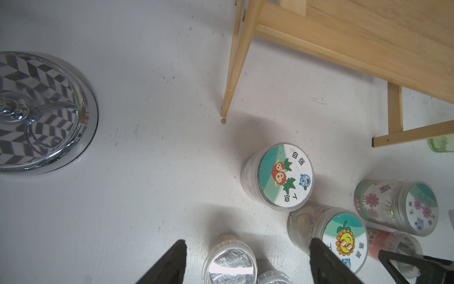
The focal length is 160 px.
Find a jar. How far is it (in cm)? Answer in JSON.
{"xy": [399, 205], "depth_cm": 25.3}
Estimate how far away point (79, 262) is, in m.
0.209
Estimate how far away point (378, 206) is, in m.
0.280
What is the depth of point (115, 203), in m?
0.225
